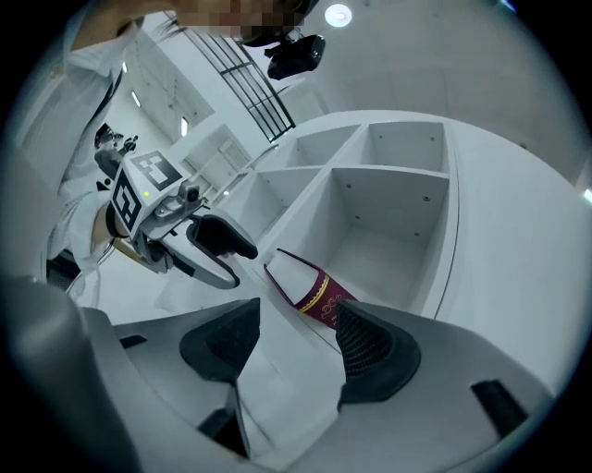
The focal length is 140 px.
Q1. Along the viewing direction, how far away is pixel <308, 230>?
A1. 34 cm or so.

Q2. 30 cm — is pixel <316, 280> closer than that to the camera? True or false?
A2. true

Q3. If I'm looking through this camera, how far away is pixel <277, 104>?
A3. Depth: 221 cm.

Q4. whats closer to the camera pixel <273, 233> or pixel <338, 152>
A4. That's pixel <273, 233>.

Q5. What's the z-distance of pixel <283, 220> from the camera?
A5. It's 30 cm away.

